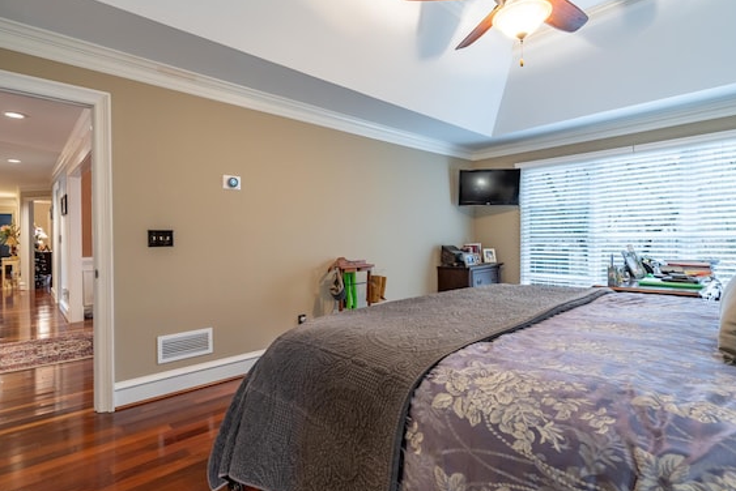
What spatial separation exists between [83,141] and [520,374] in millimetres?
5034

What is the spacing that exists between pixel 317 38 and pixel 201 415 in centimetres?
268

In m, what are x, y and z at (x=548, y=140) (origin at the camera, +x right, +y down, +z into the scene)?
(2.17, -1.27, 4.48)

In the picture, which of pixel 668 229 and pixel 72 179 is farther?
pixel 72 179

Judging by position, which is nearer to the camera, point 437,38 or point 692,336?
point 692,336

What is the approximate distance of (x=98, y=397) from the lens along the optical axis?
2465 millimetres

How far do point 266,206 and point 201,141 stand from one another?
28.2 inches

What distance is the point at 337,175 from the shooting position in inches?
147

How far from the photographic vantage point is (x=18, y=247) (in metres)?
8.41

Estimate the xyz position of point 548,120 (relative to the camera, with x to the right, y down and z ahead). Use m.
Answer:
(1.89, -1.31, 3.89)

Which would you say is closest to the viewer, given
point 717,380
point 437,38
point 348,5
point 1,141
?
point 717,380

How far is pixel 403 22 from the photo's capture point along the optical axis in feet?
9.06

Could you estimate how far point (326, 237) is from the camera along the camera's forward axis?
365 cm

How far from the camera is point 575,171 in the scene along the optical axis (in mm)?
4384

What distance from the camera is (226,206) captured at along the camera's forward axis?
3011mm

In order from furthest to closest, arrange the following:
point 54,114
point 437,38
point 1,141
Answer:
1. point 1,141
2. point 54,114
3. point 437,38

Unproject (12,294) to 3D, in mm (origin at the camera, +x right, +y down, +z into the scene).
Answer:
(-6966, 959, 7261)

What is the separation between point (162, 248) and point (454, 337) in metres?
2.31

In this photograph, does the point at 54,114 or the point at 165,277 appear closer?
the point at 165,277

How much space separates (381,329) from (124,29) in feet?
7.67

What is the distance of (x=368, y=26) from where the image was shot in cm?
269

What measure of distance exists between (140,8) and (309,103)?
1513 millimetres

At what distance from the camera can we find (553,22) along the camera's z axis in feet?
7.50
